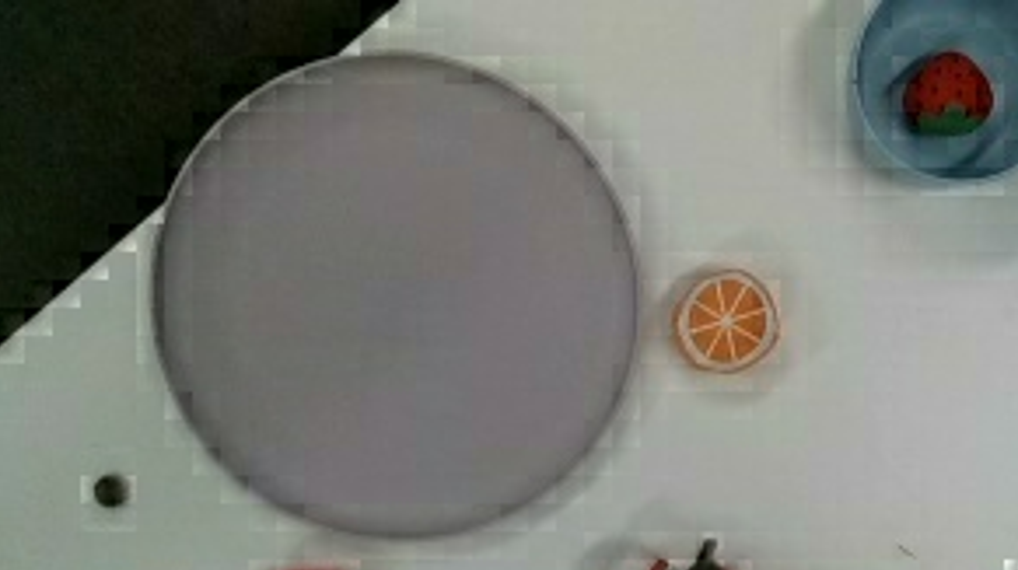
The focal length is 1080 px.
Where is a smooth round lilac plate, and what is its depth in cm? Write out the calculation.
Pixel: (393, 291)
Opposite edges: (155, 295), (638, 295)
Size in pixels = 638 − 155 = 483 px
True size ≈ 24.8 cm
Distance = focal length × true size / size in pixels = 1080 × 24.8 / 483 = 55.5 cm
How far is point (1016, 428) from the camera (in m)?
0.589
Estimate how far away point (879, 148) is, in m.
0.576
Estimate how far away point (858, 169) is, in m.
0.587
